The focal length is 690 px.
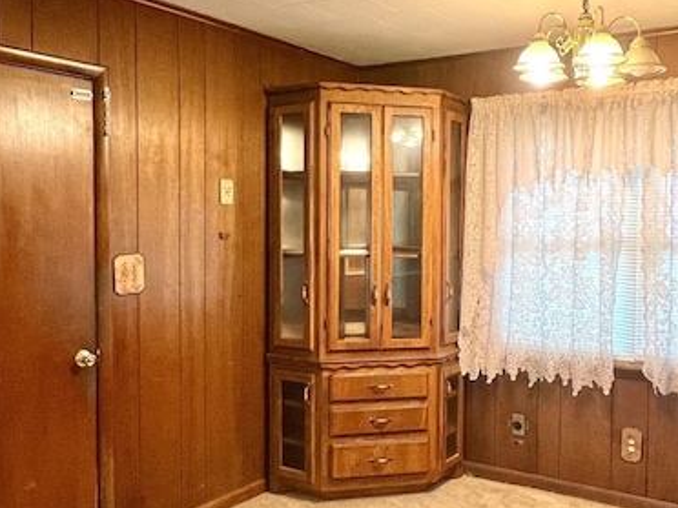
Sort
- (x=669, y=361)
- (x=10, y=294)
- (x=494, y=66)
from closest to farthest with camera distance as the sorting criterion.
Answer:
(x=10, y=294) < (x=669, y=361) < (x=494, y=66)

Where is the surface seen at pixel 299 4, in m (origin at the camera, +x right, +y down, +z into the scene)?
(-0.17, -1.11, 3.12)

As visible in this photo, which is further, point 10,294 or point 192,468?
point 192,468

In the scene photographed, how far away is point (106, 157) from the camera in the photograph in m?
2.95

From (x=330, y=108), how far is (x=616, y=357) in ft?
6.33

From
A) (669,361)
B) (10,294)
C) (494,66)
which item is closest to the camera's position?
(10,294)

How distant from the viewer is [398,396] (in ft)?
12.0

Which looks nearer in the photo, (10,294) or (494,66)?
(10,294)

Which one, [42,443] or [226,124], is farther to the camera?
[226,124]

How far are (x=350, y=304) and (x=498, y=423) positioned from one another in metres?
1.11

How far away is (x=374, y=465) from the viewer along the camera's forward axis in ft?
11.9

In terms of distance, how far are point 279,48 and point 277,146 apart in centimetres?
56

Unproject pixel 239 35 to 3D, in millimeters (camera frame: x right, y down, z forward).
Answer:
(-493, -1104, 3561)

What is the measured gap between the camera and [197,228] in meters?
3.38

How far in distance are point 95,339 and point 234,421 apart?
0.96 meters

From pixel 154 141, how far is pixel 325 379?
1430 mm

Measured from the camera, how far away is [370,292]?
11.8 ft

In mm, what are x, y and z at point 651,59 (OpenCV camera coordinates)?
(1115, -696, 2380)

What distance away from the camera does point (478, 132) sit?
3.76 meters

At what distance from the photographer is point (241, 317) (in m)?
3.64

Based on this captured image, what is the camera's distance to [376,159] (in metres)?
3.57

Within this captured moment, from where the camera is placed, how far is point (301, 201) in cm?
365

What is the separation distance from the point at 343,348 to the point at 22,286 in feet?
5.04
